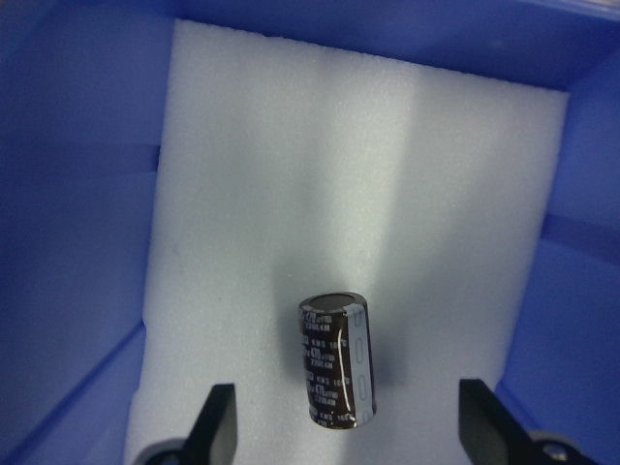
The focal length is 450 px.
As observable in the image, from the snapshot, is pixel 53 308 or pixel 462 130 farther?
pixel 462 130

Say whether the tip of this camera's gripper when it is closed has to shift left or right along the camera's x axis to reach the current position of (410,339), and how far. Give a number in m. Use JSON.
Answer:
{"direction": "right", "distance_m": 0.037}

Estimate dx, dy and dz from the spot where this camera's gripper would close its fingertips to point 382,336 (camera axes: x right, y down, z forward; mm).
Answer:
(22, -6, 65)

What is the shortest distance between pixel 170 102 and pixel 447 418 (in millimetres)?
209

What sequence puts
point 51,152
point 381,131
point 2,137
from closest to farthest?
point 2,137, point 51,152, point 381,131

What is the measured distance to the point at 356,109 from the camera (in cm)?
20.5

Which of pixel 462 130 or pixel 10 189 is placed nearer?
pixel 10 189

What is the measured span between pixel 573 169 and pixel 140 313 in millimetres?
216

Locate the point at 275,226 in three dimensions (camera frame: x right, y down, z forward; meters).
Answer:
(-0.019, -0.002, 0.216)

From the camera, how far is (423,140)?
0.685ft

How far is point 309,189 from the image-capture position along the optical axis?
0.212 metres

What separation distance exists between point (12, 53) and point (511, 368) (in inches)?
9.34

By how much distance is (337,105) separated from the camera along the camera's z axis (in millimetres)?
205

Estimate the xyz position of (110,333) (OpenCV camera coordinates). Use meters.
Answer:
(-0.088, 0.045, 0.192)

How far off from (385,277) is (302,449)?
10.2 centimetres

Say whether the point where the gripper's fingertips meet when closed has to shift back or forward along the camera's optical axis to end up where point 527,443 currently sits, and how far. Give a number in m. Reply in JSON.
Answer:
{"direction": "back", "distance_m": 0.049}

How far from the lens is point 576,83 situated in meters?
0.201

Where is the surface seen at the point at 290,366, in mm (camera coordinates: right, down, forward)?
(-13, 70, 229)

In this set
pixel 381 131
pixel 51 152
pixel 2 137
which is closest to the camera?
pixel 2 137

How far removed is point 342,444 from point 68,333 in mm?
148

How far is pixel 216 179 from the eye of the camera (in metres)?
0.213

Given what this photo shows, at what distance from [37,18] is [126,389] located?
16.8cm

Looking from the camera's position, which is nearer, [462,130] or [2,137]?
[2,137]

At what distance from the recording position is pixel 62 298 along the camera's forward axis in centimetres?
15.1

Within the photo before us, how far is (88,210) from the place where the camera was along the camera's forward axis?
159mm

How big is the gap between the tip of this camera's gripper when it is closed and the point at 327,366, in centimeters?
4.1

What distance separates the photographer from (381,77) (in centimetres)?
20.2
